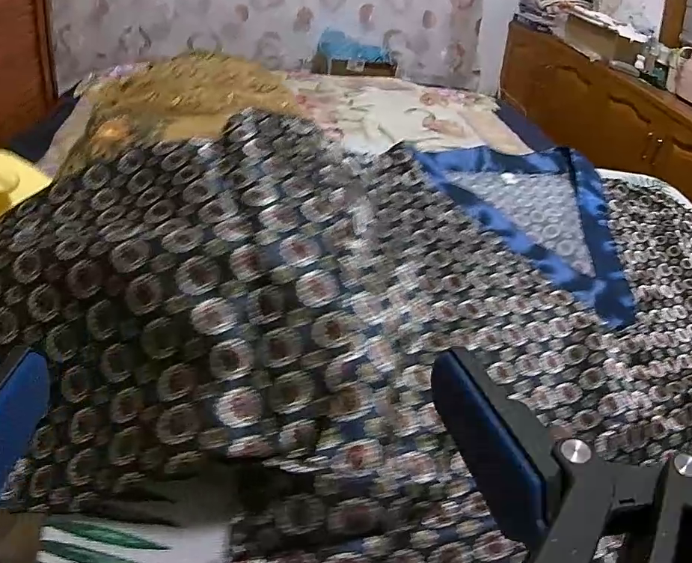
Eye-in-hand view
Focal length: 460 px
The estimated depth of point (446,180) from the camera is 15.4 inches.
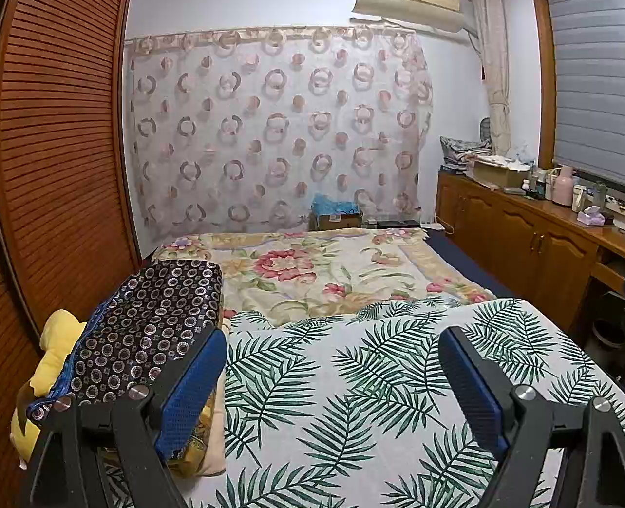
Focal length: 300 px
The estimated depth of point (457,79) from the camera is 76.5 inches.
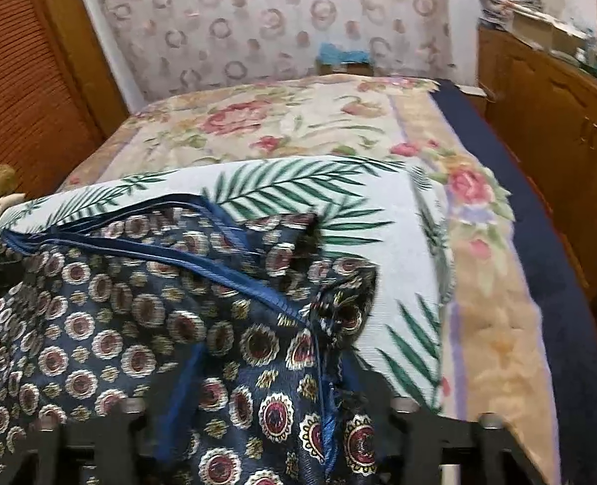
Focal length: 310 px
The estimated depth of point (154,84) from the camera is 74.3 inches.
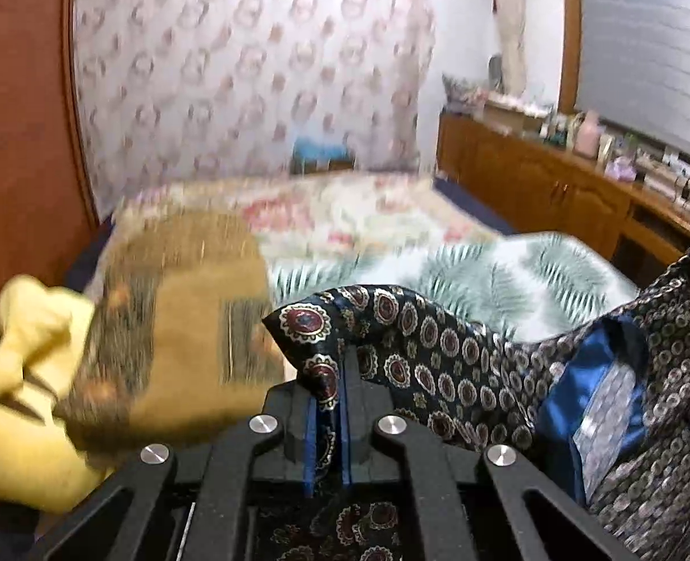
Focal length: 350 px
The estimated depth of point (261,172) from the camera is 81.7 inches.
